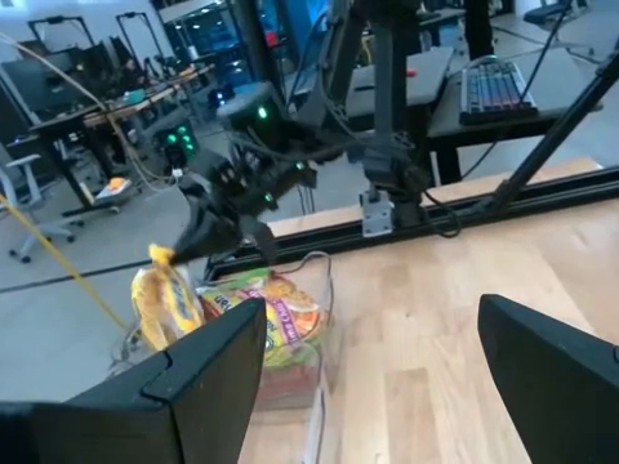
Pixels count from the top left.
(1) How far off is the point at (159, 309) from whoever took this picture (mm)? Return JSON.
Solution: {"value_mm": 487}
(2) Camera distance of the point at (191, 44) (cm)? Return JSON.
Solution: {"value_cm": 533.8}
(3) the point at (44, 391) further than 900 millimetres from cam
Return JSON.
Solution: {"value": true}
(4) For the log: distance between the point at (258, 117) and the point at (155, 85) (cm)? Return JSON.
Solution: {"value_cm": 510.0}
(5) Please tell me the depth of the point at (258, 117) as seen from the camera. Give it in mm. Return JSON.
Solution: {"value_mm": 487}
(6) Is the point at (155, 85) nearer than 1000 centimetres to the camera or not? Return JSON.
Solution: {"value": true}
